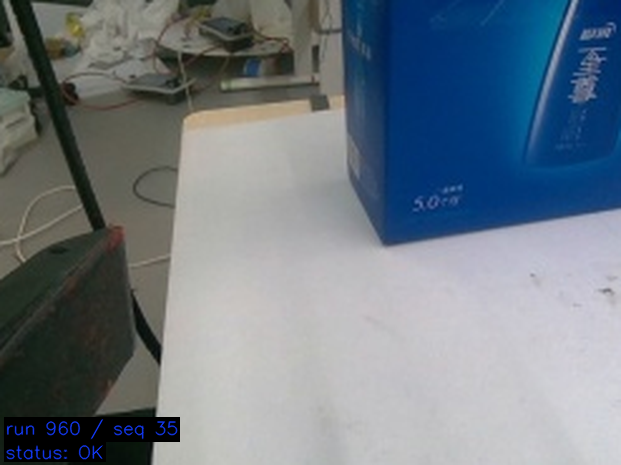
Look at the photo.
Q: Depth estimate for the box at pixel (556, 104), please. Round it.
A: 0.31 metres.
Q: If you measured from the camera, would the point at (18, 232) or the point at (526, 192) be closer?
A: The point at (526, 192).
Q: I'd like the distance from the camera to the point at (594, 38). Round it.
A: 0.29 metres.
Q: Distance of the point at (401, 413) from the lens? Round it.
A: 0.25 metres.
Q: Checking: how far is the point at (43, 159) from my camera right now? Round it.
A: 2.14 metres.
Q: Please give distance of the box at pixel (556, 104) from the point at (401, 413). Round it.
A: 0.20 metres.
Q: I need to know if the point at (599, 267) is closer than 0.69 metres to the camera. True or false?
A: True.
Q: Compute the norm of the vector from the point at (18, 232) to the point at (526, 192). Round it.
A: 1.71 metres.
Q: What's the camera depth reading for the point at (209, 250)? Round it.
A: 0.36 metres.
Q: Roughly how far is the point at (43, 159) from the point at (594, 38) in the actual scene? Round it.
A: 2.20 metres.
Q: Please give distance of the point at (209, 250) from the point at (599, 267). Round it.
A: 0.24 metres.
